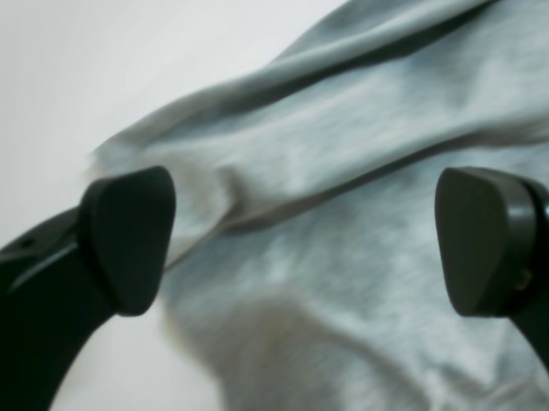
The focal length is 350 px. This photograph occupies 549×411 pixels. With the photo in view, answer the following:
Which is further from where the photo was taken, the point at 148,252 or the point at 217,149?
the point at 217,149

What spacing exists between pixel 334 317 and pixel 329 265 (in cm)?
2.9

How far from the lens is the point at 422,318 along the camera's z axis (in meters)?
0.174

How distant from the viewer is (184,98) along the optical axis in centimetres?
26.2

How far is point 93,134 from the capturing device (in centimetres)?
29.0

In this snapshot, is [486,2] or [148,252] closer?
[148,252]

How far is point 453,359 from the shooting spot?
165 mm

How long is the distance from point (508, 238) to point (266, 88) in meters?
0.202

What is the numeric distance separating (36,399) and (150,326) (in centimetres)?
18.2

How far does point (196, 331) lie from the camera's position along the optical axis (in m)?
0.220

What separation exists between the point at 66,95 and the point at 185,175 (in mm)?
144

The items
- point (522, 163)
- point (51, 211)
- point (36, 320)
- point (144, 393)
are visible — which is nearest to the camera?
point (36, 320)

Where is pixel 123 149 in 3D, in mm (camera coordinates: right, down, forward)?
(-112, -42, 276)

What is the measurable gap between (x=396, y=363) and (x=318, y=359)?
0.139 feet

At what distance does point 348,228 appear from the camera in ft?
0.629

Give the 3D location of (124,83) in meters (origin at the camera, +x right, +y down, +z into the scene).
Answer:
(-0.115, -0.095, 0.287)

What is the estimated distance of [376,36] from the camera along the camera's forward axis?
210 mm

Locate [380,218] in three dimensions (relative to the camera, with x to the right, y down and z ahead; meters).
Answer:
(0.059, 0.007, 0.187)

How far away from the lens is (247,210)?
22.2 centimetres

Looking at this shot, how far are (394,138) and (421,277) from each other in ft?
0.262

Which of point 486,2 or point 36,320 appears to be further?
point 486,2

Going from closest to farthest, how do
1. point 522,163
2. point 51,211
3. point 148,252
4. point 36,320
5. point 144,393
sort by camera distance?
point 36,320 < point 148,252 < point 522,163 < point 144,393 < point 51,211

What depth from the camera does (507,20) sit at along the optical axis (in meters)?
0.183
